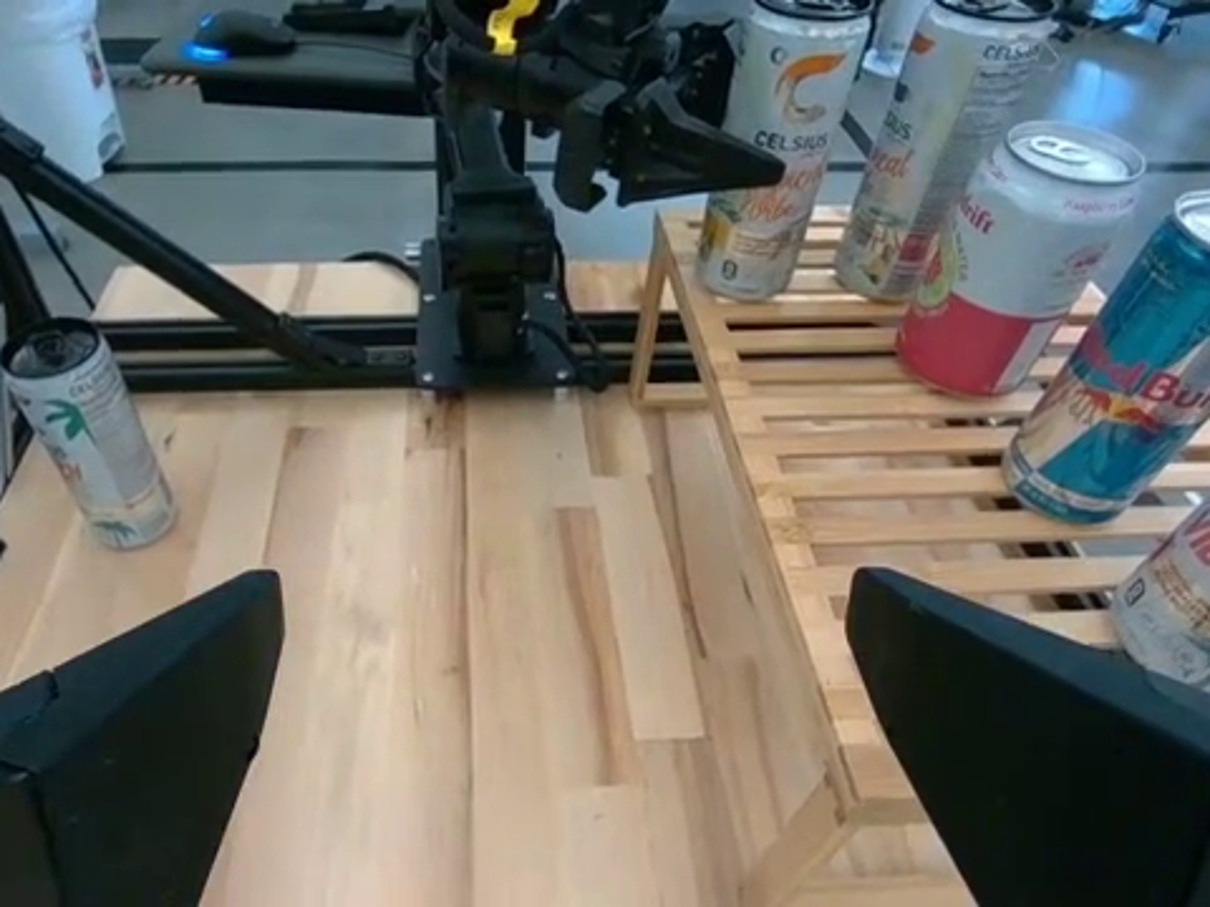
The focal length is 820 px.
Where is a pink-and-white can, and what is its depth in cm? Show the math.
Location: (1049, 200)
Opposite edges: (954, 217), (1078, 295)
Span in pixels = sqrt((1078 - 954)**2 + (295 - 217)**2) = 146 px
Actual span ~ 6.3 cm
Distance = focal length * actual span / span in pixels = 820 * 6.3 / 146 = 35.4 cm
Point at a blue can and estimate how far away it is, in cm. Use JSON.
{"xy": [1206, 303], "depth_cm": 28.1}
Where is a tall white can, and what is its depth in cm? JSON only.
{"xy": [802, 36], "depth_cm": 37.0}
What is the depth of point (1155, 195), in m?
2.579
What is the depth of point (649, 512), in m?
0.583
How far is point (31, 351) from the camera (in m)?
0.456
